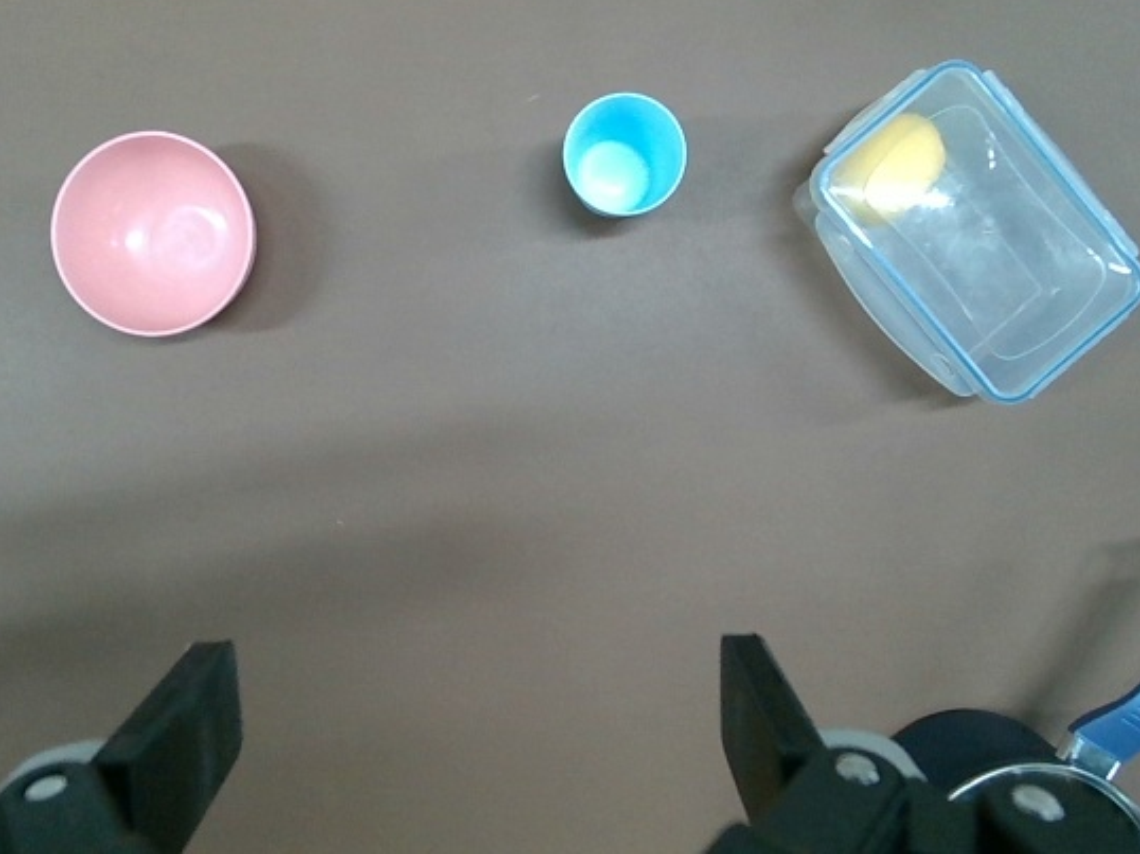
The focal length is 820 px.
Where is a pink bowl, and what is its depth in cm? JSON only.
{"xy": [153, 219], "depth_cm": 57.4}
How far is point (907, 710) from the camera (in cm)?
60.0
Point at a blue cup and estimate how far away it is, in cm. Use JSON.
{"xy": [624, 143], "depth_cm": 58.3}
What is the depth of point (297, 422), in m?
0.594
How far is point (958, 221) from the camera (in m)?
0.549
